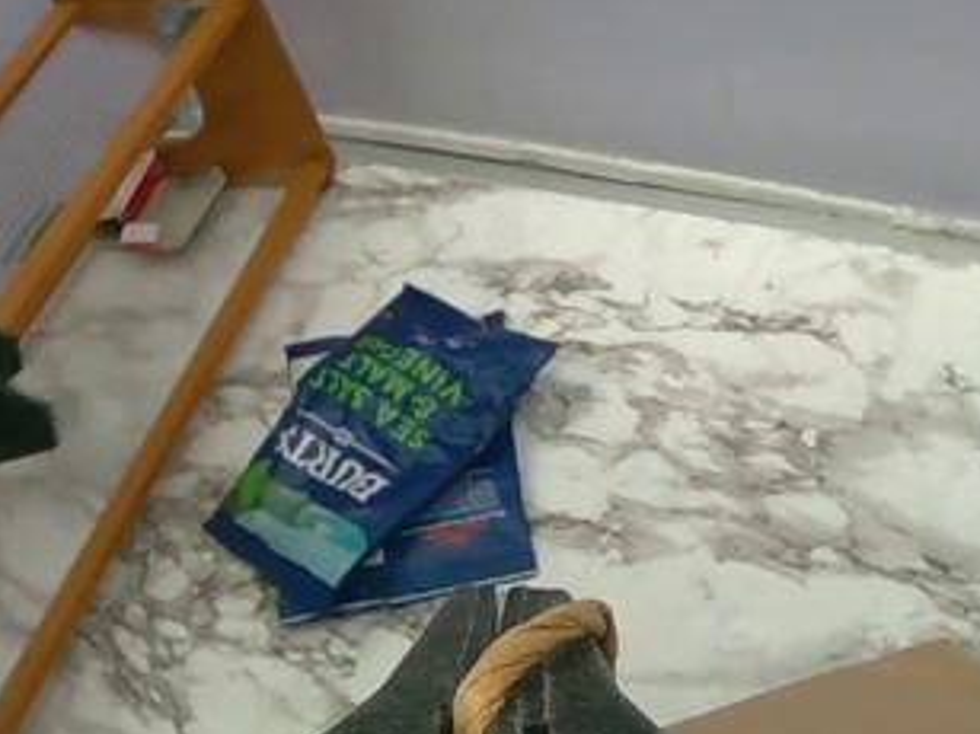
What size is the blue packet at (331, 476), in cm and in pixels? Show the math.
True span ≈ 18.2 cm
Edge pixels: (247, 561), (484, 324)
Span in the image = sqrt((484 - 247)^2 + (561 - 324)^2) = 335 px
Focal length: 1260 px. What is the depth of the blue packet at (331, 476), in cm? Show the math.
Depth = focal length * true span / span in the image = 1260 * 18.2 / 335 = 68.5 cm
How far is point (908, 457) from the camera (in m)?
0.63
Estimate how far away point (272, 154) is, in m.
0.87
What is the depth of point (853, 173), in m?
0.74
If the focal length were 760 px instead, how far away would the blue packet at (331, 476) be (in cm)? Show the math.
Depth = focal length * true span / span in the image = 760 * 18.2 / 335 = 41.3 cm
